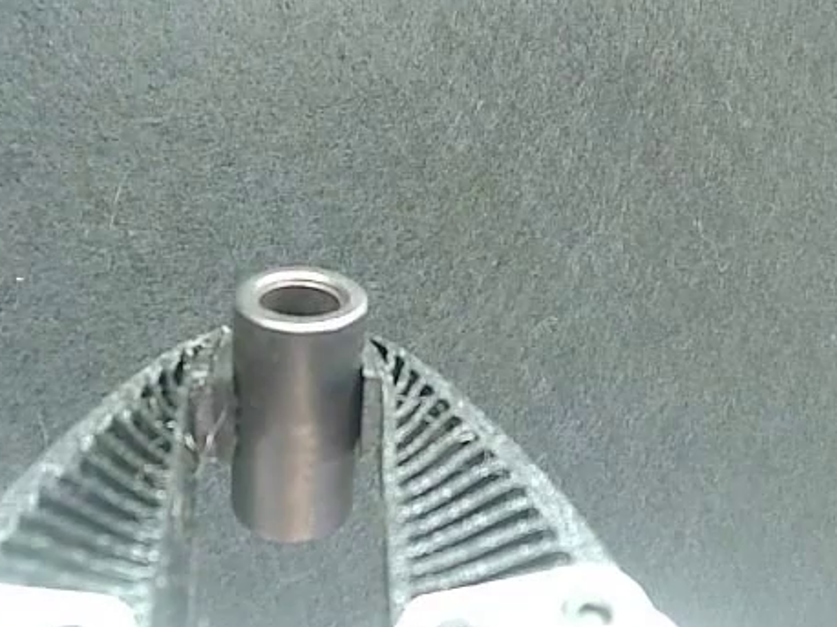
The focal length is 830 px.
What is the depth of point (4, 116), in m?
0.185
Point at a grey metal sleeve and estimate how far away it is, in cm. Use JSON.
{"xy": [300, 404], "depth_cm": 11.7}
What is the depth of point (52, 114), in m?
0.191
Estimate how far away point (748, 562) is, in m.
0.282
